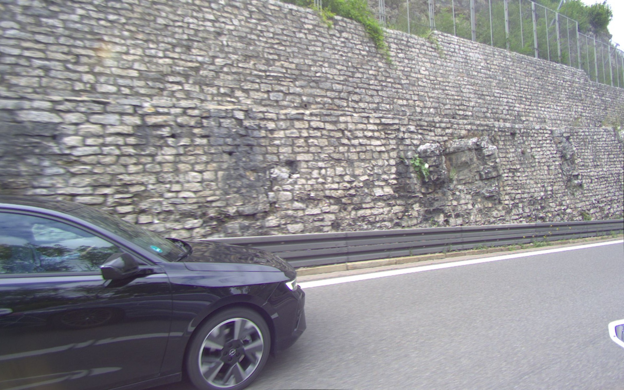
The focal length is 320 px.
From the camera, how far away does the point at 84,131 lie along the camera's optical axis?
5.41 metres

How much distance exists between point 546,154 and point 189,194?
14553mm

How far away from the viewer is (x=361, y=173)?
8.32m

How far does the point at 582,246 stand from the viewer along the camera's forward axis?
32.8ft

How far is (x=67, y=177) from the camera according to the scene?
513 centimetres

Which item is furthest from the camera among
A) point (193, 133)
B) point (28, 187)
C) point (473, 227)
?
point (473, 227)

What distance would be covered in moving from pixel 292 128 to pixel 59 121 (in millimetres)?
4278

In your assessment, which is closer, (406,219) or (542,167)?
(406,219)

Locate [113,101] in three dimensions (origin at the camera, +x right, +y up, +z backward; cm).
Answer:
(-358, 165, -571)

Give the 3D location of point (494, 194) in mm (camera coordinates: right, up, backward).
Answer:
(6248, 87, -11126)

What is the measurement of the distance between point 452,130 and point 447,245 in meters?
4.05

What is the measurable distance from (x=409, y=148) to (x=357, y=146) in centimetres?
199

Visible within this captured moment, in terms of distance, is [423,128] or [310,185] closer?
[310,185]

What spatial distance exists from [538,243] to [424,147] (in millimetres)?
5372

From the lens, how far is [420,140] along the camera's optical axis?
9683 millimetres

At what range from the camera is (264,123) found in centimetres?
707

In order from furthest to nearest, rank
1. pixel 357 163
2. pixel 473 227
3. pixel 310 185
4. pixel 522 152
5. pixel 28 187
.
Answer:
pixel 522 152
pixel 473 227
pixel 357 163
pixel 310 185
pixel 28 187

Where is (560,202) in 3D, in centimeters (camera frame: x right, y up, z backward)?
(1056, -20, -1371)

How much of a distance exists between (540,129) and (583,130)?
4.68m

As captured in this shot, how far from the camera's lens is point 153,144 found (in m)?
5.85

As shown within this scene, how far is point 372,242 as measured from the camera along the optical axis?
794 centimetres

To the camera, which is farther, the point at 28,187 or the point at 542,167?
the point at 542,167

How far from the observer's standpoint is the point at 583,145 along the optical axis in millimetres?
16017
